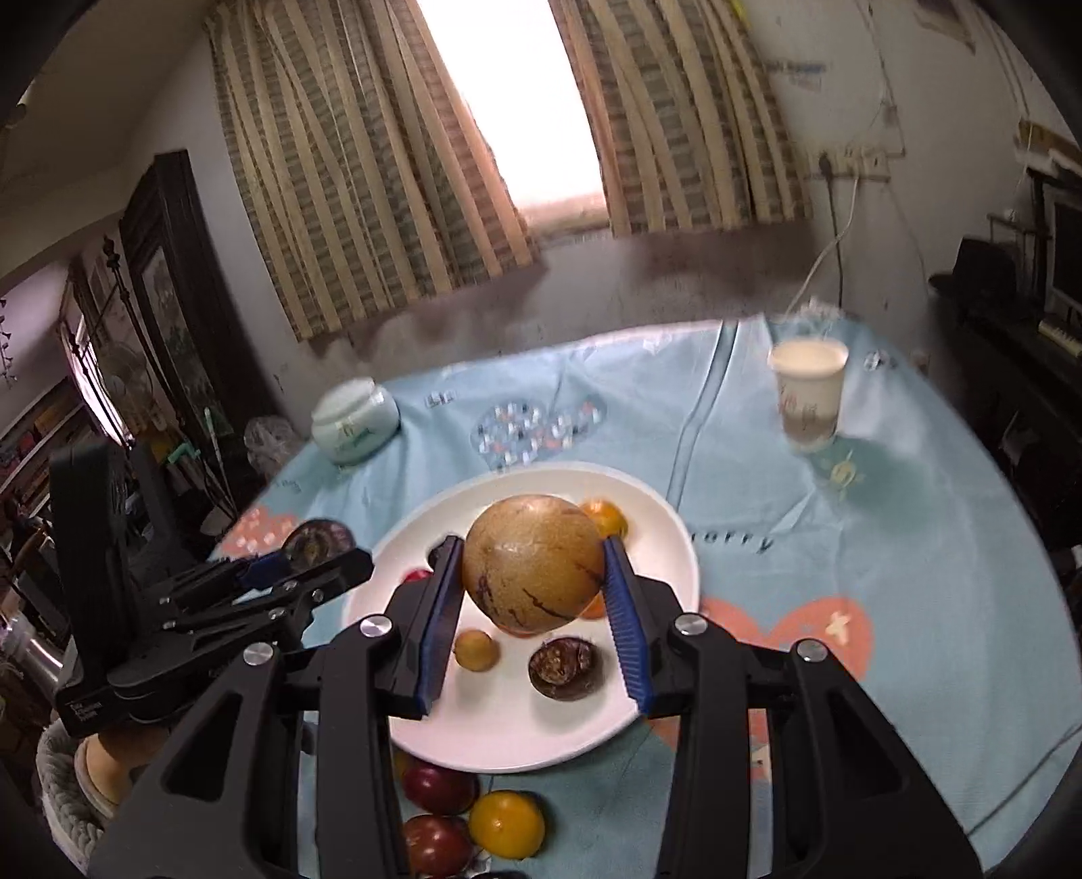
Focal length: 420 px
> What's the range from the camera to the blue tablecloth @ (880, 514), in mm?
Somewhere near 221 millimeters.
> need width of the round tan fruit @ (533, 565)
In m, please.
About 0.038 meters.
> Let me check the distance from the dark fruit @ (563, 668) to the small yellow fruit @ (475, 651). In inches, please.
About 2.4 inches, straight-line.
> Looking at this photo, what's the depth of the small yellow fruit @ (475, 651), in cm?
Close to 23.6 centimeters.
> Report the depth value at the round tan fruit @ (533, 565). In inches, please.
The camera is 3.9 inches from the round tan fruit @ (533, 565).
